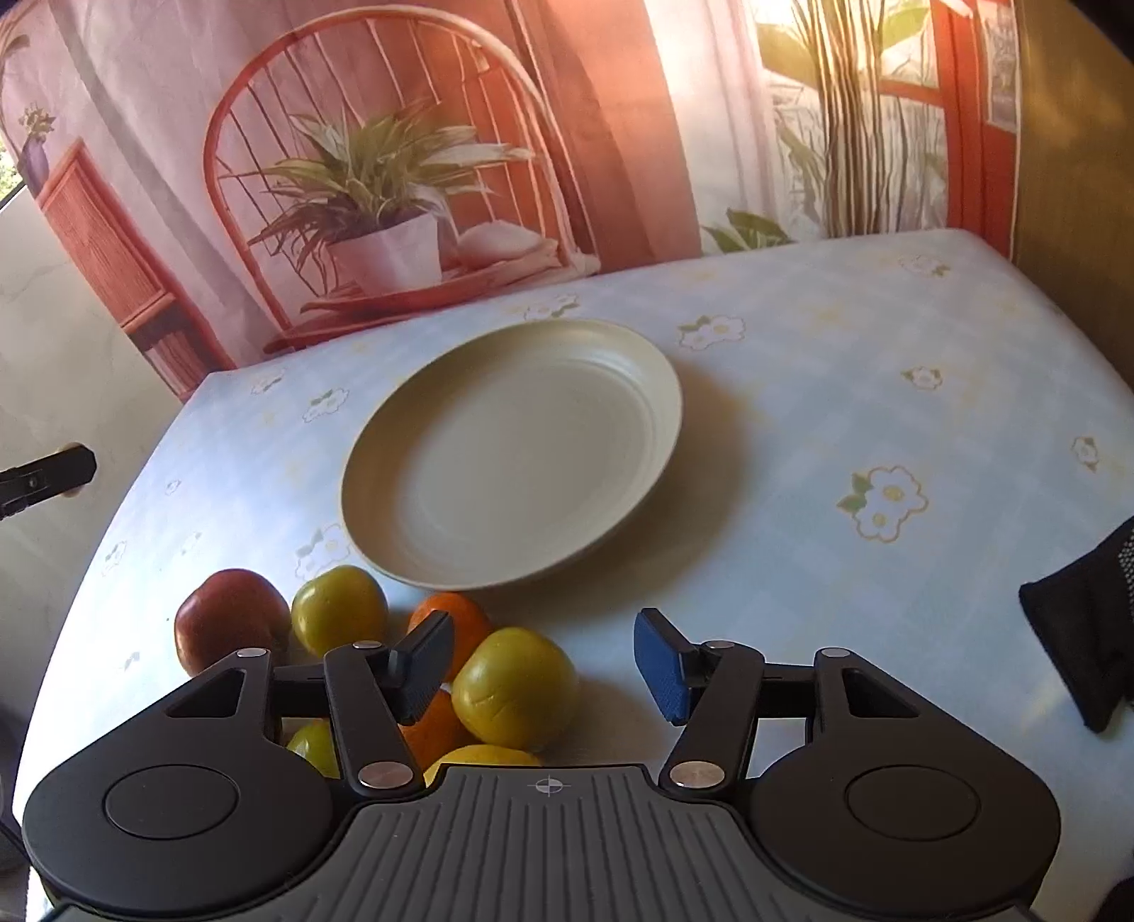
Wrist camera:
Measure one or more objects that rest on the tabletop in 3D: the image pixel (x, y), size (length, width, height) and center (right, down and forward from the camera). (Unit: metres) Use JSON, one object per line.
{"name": "yellow fruit", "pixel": [344, 604], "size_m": [0.044, 0.025, 0.043], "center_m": [-0.100, 0.075, 0.224]}
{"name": "beige plate", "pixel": [517, 450], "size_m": [0.191, 0.176, 0.023], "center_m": [-0.036, -0.014, 0.299]}

